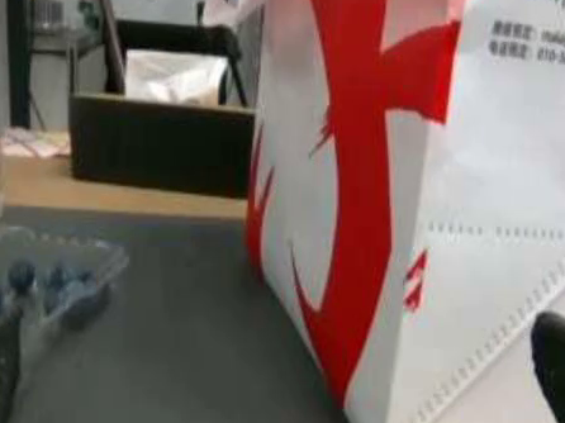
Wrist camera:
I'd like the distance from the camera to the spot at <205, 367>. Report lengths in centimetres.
36.2
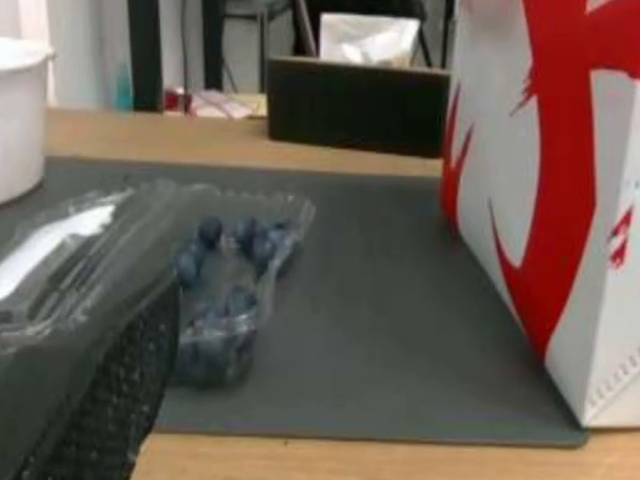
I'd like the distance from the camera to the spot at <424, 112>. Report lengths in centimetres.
70.7
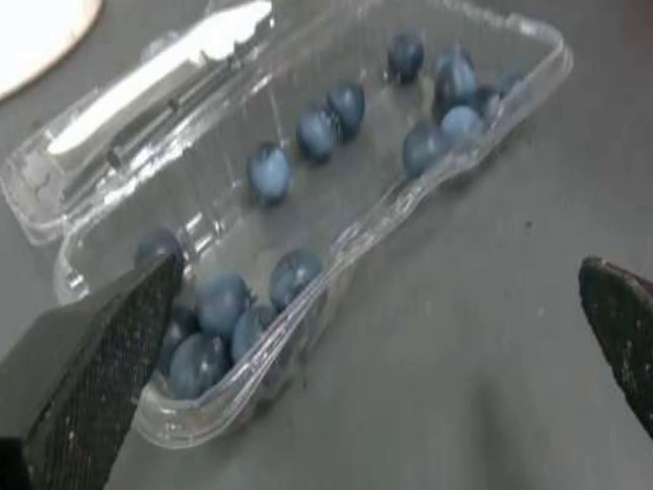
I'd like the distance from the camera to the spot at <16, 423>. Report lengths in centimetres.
6.8
